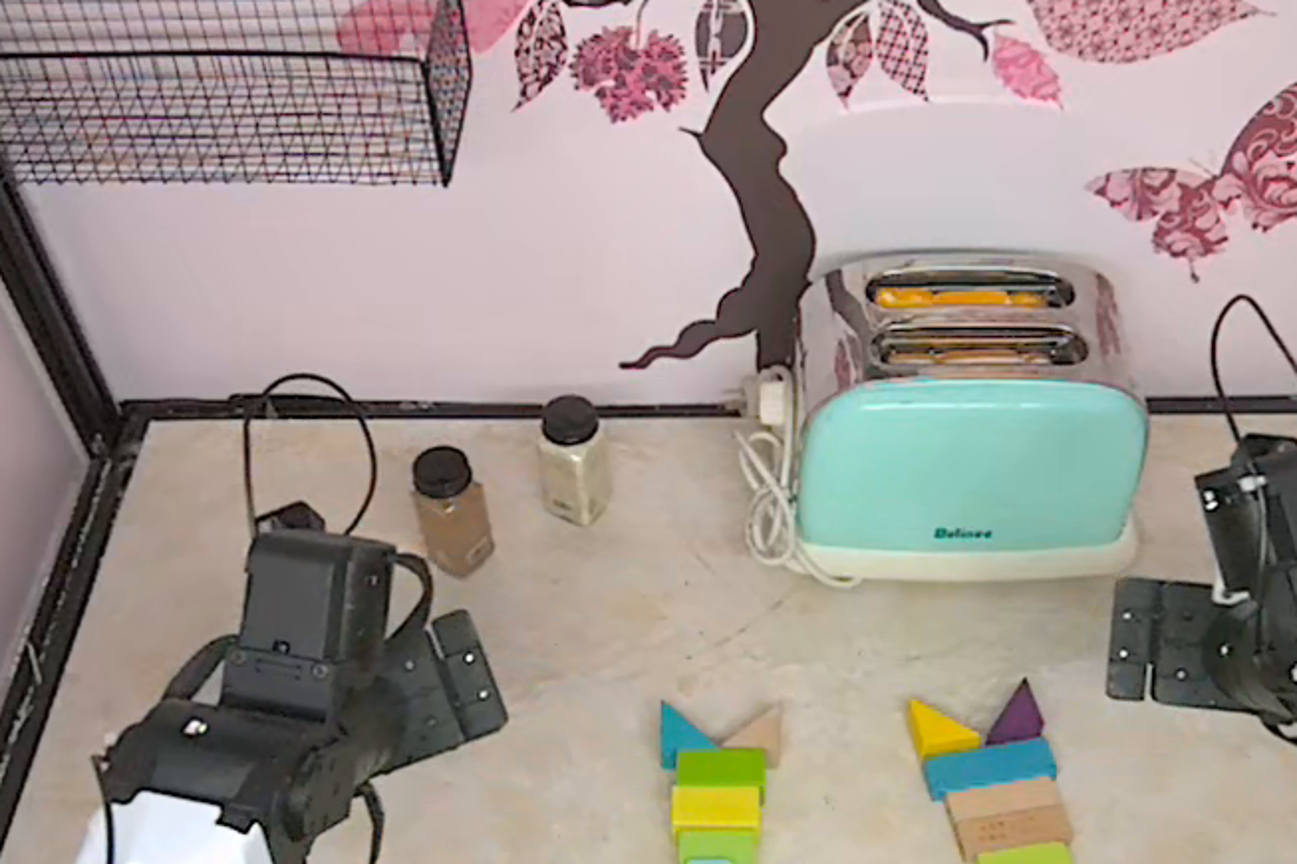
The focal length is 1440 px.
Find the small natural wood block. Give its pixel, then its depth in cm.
(763, 731), 102.0 cm
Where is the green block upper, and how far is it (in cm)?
(700, 771), 101.7 cm
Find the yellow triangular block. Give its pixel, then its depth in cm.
(928, 731), 100.8 cm
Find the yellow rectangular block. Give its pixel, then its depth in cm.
(692, 811), 96.9 cm
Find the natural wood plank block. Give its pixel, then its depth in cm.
(982, 823), 97.5 cm
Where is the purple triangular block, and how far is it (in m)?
(1017, 721), 1.011 m
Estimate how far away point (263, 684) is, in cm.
62.4
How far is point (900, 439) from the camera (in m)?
1.021
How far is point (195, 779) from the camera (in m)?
0.554
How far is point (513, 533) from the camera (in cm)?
116.5
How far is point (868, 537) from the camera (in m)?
1.085
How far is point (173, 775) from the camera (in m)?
0.555
